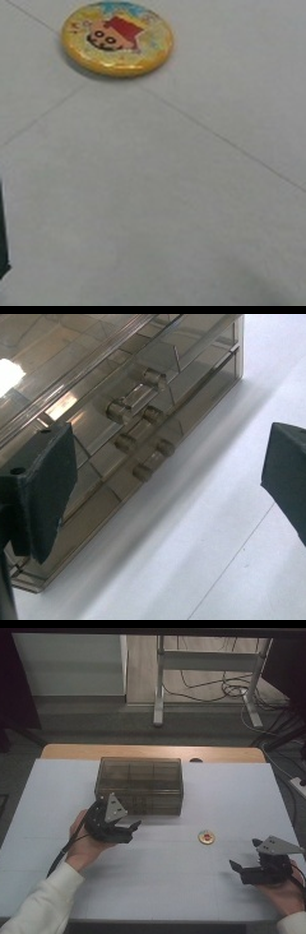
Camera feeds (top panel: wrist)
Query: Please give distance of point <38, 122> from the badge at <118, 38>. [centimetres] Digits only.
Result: 4.7
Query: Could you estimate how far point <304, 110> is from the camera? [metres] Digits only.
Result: 0.169
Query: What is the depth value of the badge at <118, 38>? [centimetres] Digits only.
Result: 17.4
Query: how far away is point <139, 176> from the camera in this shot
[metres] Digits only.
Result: 0.146
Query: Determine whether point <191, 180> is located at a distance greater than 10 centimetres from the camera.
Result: yes
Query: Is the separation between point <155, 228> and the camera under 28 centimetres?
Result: yes
